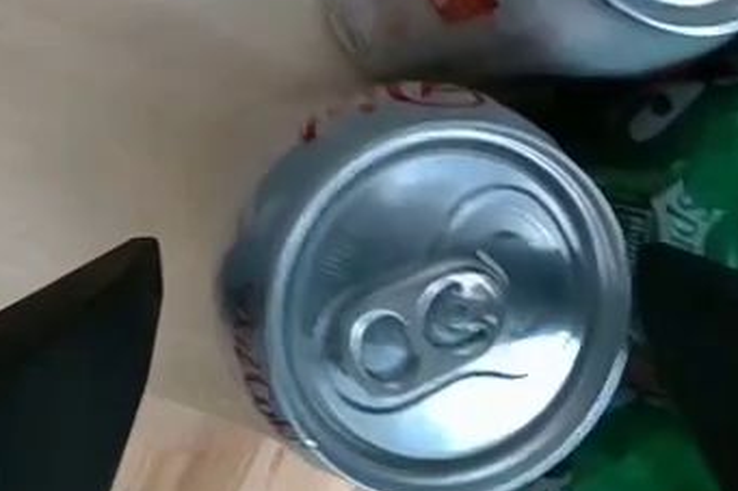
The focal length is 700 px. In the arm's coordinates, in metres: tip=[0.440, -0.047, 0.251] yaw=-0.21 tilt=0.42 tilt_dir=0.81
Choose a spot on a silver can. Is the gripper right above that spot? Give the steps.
Silver can: at (427, 277)
Spot straight below the gripper: (418, 266)
Gap right in the image ≈ -0.002 m
Gap up in the image ≈ 0.001 m
Image right, in the arm's axes = (cos(yaw), sin(yaw)) = (cos(-0.21), sin(-0.21)) = (0.978, -0.208)
Image up, in the arm's axes = (-sin(yaw), cos(yaw)) = (0.208, 0.978)
Move = gap right × image right + gap up × image up = -0.002 × (0.978, -0.208) + 0.001 × (0.208, 0.978) = (-0.002, 0.001) m
Target = tip + move = (0.440, -0.047) + (-0.002, 0.001) = (0.438, -0.046) m
Distance to move = √((-0.002)² + 0.001²) = 0.002 m
Lined up (within 0.02 m)? 0.002 < 0.02, so yes
